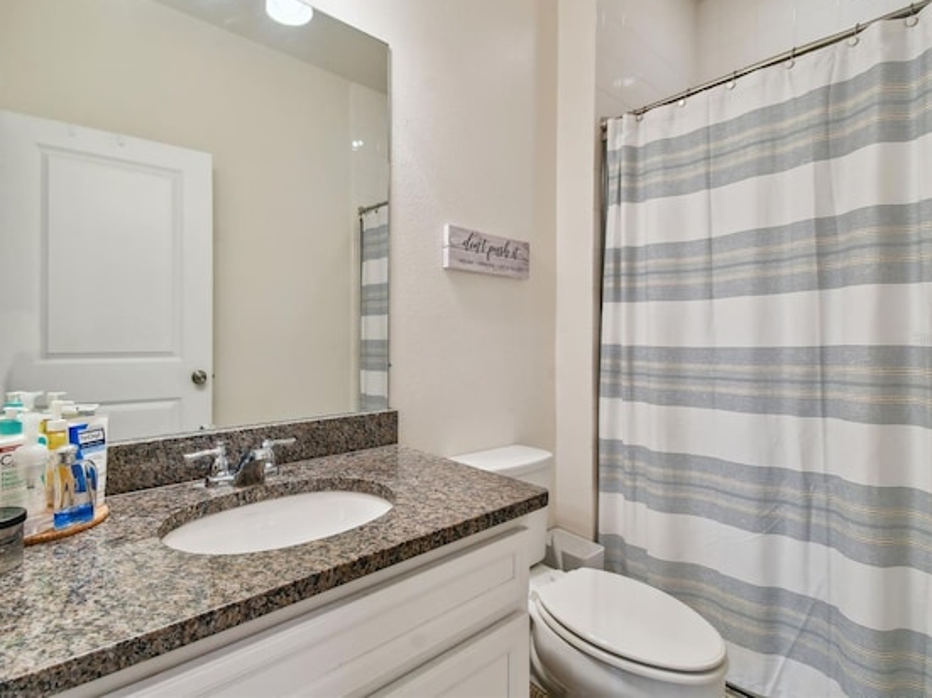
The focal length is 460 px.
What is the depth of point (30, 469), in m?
0.699
